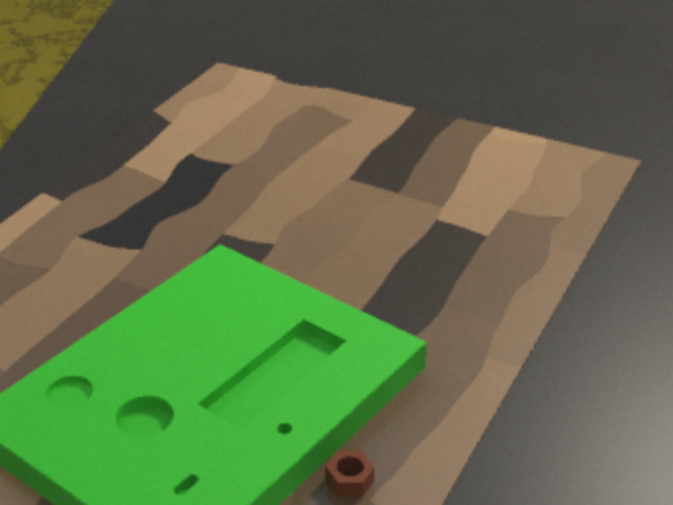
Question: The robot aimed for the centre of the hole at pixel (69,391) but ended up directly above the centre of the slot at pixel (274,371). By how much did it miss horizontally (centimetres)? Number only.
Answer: 8.4

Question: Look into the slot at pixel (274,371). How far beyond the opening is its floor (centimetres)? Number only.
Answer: 0.7

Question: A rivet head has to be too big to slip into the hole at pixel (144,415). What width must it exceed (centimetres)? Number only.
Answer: 2.3

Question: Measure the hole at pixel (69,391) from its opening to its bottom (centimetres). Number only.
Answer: 0.3

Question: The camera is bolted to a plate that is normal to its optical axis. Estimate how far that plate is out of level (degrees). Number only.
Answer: 54

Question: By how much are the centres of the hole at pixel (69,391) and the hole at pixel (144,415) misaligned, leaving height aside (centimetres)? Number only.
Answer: 3.5

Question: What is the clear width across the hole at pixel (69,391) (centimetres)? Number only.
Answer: 1.9

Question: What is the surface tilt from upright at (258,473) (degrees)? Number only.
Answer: 90

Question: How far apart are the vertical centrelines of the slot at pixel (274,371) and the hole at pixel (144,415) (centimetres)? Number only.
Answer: 5.7

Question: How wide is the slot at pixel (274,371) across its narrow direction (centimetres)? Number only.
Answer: 2.4

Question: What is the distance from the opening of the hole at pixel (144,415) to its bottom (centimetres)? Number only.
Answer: 0.6

